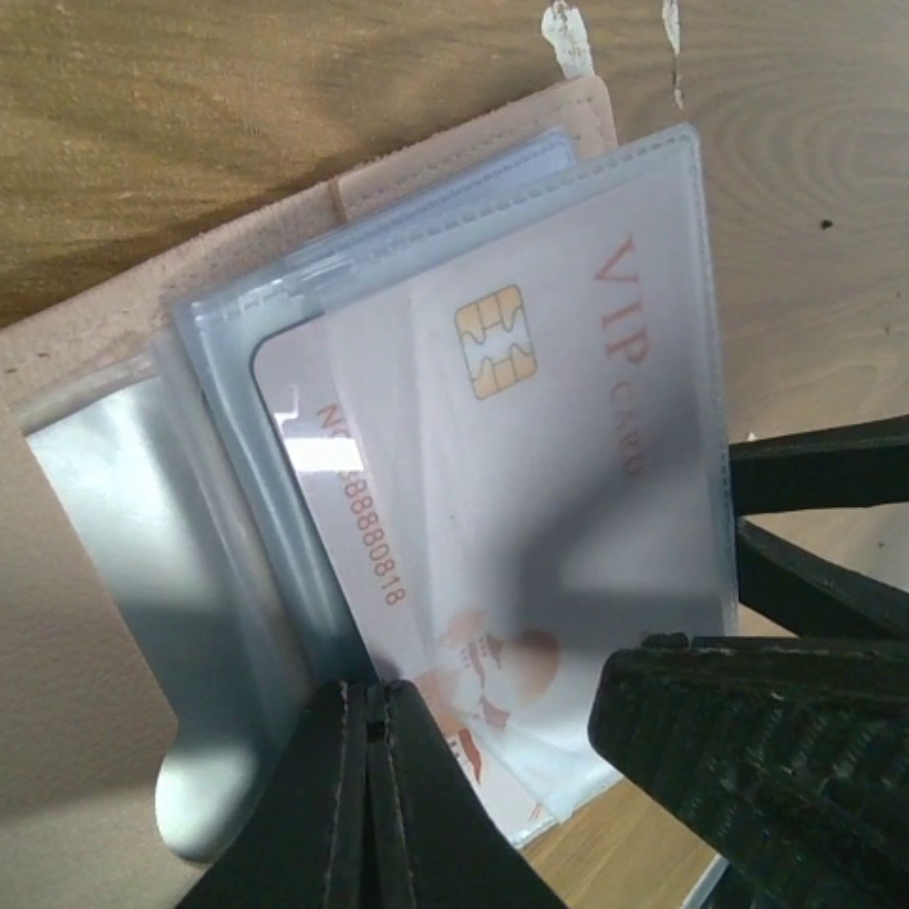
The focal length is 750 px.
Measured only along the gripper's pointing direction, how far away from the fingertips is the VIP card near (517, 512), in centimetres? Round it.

About 1 cm.

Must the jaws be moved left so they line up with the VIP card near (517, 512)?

No

